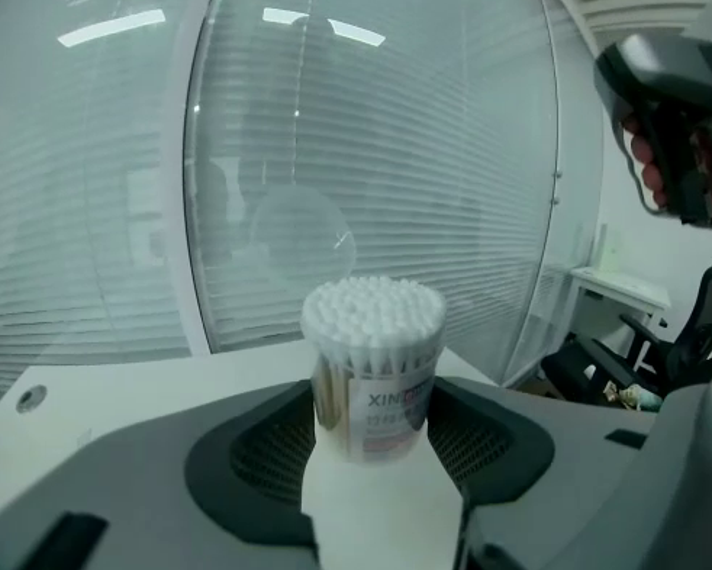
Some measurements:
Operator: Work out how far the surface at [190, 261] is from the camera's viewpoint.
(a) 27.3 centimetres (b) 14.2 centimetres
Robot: (a)
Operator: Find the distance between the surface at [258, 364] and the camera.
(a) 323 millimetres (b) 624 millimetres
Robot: (a)
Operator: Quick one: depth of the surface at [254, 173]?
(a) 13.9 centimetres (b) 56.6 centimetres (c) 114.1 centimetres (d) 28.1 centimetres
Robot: (d)
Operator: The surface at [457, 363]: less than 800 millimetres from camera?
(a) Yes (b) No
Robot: (a)
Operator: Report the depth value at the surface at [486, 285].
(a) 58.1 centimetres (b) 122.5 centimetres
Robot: (a)
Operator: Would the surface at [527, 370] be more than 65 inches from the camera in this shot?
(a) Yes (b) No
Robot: (b)
